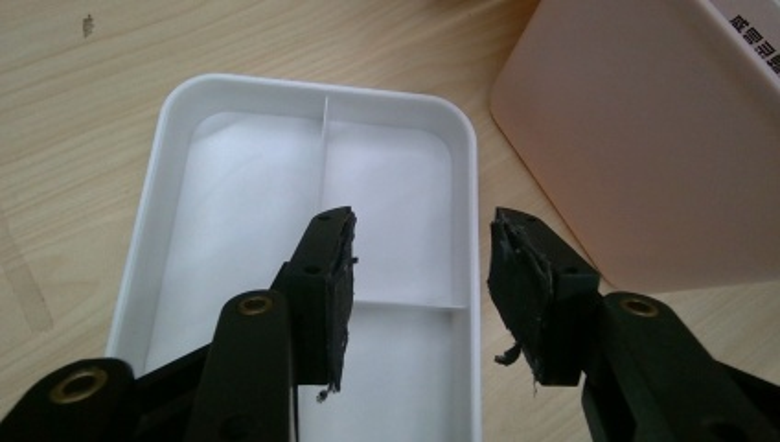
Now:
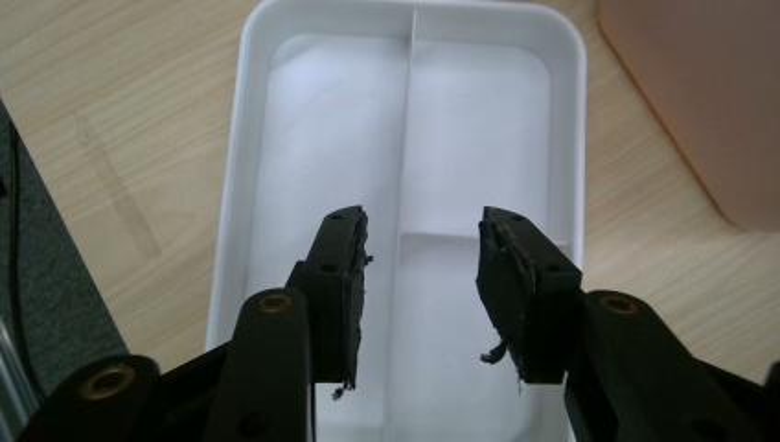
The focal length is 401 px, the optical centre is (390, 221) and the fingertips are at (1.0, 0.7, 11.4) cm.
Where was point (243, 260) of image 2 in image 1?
[146, 331]
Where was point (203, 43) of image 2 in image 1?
[126, 115]
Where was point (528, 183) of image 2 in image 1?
[434, 254]
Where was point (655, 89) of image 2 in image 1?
[538, 169]
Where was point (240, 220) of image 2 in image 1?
[144, 288]
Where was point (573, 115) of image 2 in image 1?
[466, 191]
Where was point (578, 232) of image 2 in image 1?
[475, 302]
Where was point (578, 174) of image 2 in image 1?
[472, 245]
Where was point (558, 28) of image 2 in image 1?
[452, 115]
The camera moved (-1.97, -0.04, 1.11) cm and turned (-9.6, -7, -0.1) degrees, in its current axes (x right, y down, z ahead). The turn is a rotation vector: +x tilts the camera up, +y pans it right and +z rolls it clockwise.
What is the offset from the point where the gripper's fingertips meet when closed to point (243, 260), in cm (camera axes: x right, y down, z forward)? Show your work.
Same point in image 1: (146, 331)
Lens distortion: small, but there's too little parallax to triangulate reliably
Depth ~ 19.5 cm
Right of the camera = (x - centre x) * depth / focal length = (243 - 390) * 19.5 / 401 = -7.1 cm
Down from the camera = (y - centre y) * depth / focal length = (260 - 221) * 19.5 / 401 = 1.9 cm
From the fingertips = (right, down, depth) - fingertips = (-7.1, 1.9, 19.5) - (1.0, 0.7, 11.4) = (-8.1, 1.2, 8.1) cm
Would closing now pinch that exact spot? no
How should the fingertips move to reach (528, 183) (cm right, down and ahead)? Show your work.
Same point in image 1: (434, 254)
Lens distortion: small
Without the rotation = (434, 254) rotated by (9.6, 7, 0.1) degrees = (485, 187)
Parallax in x = 485 - 528 = -43 px
Pixels from centre = 485 - 390 = 95 px
Depth = (focal length * move right - pixels from centre * move ahead) / parallax = (401 * (-1.97) - 95 * 1.11) / (-43) = (-789.97 - 105.45) / (-43) = -895.42 / (-43) = 20.8 cm
Right of the camera = (x - centre x) * depth / focal length = (528 - 390) * 20.8 / 401 = 7.2 cm
Down from the camera = (y - centre y) * depth / focal length = (183 - 221) * 20.8 / 401 = -2.0 cm
From the fingertips = (right, down, depth) - fingertips = (7.2, -2.0, 20.8) - (1.0, 0.7, 11.4) = (6.2, -2.7, 9.4) cm
Would closing now pinch that exact spot? no
